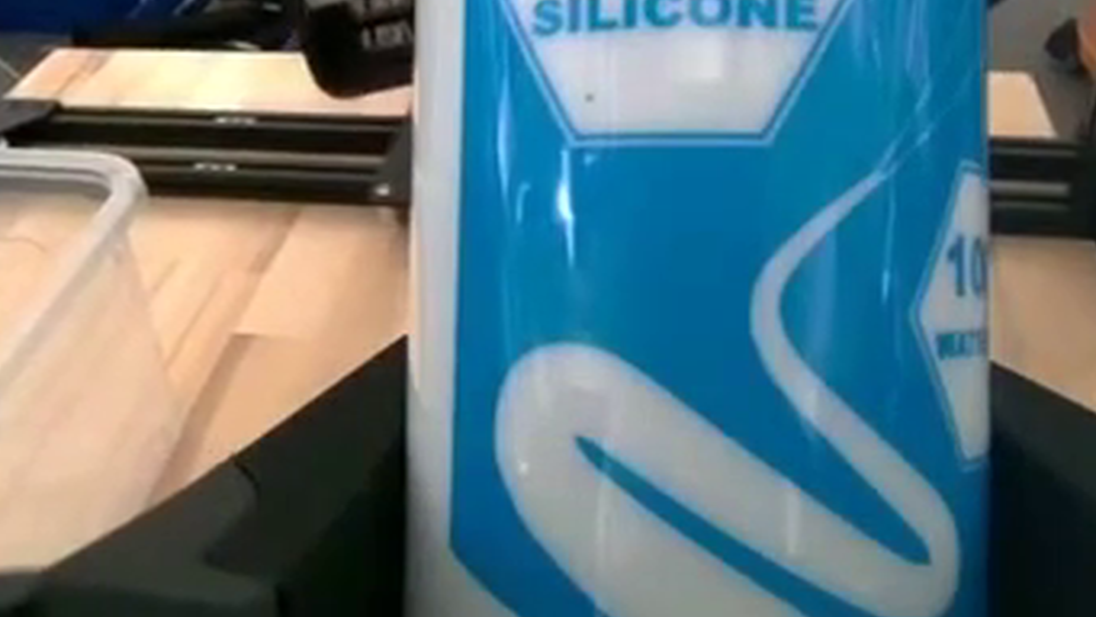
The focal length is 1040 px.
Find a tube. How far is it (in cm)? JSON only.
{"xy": [702, 226], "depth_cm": 6.6}
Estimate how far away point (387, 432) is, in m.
0.081
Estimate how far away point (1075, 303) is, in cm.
55.8
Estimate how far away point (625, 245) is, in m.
0.067
